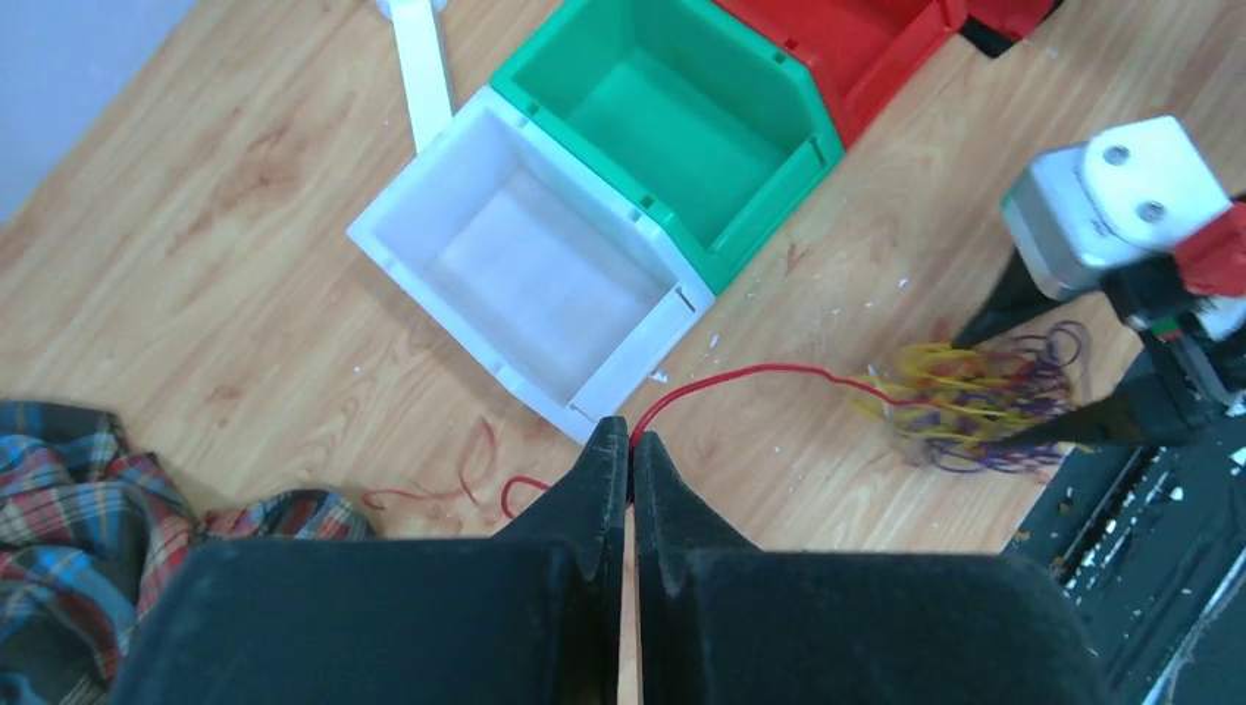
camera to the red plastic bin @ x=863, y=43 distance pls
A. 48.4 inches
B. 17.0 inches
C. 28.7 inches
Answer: B
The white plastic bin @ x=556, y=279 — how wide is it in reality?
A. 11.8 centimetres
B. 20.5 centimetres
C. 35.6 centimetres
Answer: A
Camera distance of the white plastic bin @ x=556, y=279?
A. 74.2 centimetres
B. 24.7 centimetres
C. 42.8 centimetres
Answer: C
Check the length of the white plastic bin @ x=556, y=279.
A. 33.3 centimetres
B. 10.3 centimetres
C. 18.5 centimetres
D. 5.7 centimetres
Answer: C
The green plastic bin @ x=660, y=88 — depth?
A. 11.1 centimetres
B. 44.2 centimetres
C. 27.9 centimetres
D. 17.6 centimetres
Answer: B
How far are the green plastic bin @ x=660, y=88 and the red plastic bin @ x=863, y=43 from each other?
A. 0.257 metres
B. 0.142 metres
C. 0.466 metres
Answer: B
